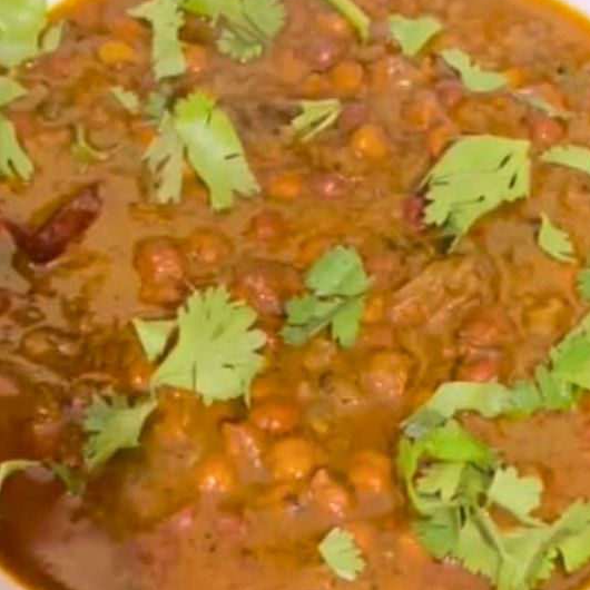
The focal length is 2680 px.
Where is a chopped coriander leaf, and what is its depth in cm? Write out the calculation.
Location: (475, 508)
Endpoints: (396, 452), (579, 568)
Size in the image = √((579 − 396)² + (568 − 452)²) = 217 px
True size ≈ 4.1 cm
Distance = focal length × true size / size in the image = 2680 × 4.1 / 217 = 50.6 cm
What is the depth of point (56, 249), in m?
0.550
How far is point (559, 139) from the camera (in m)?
0.577
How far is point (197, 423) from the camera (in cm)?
52.6
